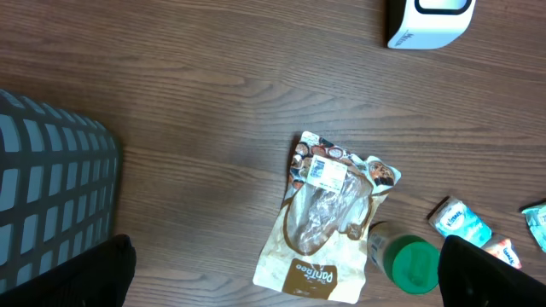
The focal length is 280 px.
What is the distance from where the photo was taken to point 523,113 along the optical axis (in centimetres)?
42.0

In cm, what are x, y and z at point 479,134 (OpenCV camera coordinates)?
(31.0, -3.1, 41.6)

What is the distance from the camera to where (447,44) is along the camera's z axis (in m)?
0.41

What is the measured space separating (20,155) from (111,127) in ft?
0.70

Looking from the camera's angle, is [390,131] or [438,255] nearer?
[438,255]

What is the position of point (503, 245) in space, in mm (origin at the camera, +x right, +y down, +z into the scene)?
(332, 131, 397)

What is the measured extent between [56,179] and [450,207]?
0.46 metres

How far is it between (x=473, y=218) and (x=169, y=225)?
0.43m

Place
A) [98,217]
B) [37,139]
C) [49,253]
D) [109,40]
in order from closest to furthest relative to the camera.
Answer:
1. [37,139]
2. [49,253]
3. [98,217]
4. [109,40]

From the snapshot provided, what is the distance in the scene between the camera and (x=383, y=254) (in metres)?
0.35

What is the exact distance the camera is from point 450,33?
0.35 m

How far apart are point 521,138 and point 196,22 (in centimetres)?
51.4

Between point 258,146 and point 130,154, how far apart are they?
0.18 m

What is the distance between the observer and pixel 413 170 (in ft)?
1.35

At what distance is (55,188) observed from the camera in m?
0.22

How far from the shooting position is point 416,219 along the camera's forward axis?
16.33 inches

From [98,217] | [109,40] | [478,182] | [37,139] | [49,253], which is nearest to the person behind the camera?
[37,139]

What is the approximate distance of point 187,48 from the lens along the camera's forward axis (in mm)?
381

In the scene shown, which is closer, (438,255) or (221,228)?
(438,255)

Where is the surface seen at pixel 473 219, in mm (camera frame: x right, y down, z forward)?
(282, 92, 389)

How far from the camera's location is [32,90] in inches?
14.51

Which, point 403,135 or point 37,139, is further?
point 403,135

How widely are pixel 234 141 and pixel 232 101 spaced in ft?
0.19
